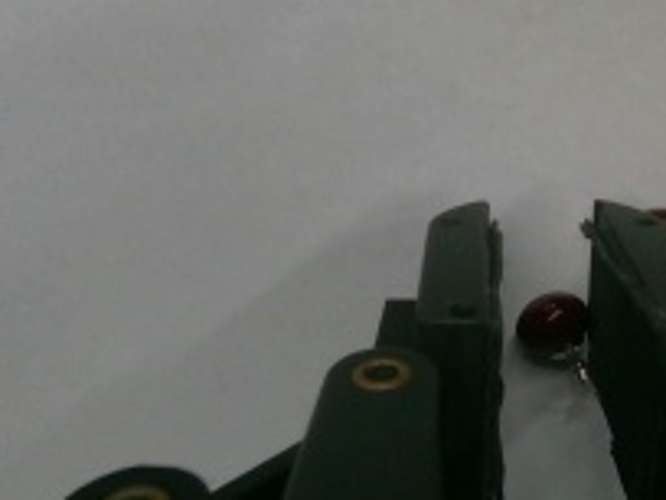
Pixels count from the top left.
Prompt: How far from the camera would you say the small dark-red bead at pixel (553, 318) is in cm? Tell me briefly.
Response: The distance between the lens and the small dark-red bead at pixel (553, 318) is 9.1 cm.

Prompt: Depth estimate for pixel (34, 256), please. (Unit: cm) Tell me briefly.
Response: Measured from the camera, pixel (34, 256) is 12.2 cm away.

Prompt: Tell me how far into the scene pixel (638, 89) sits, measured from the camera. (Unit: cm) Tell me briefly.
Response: Along the camera's viewing axis, pixel (638, 89) is 12.5 cm out.

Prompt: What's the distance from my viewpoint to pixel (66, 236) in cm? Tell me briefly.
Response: Relative to the camera, pixel (66, 236) sits at a depth of 12.2 cm.

